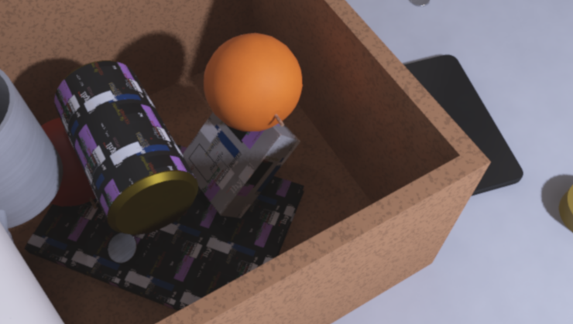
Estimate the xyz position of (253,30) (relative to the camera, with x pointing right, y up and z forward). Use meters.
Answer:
(-0.034, 0.135, 0.587)

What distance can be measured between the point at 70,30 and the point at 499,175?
0.39 m

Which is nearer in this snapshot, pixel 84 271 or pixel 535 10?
pixel 84 271

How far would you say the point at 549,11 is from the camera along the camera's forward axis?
634mm

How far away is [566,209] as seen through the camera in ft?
1.63

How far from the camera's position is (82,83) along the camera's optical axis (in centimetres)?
41.0

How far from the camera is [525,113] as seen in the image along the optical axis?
56.5cm

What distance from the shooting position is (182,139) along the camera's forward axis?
552 mm

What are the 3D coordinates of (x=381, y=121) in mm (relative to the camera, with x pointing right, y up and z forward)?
(69, 30, 420)

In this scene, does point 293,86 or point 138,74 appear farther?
point 138,74

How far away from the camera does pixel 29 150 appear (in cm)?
37.8

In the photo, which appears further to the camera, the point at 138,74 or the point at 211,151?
the point at 138,74

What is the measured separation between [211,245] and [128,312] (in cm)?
8.6

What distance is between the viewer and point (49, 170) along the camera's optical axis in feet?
1.33

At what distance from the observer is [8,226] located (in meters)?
0.41

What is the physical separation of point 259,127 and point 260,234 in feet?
0.37

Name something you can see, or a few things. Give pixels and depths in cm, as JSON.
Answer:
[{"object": "box", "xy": [237, 162], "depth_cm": 46.3}, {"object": "mug", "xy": [7, 158], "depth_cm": 35.9}]

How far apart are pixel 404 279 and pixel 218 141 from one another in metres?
0.19
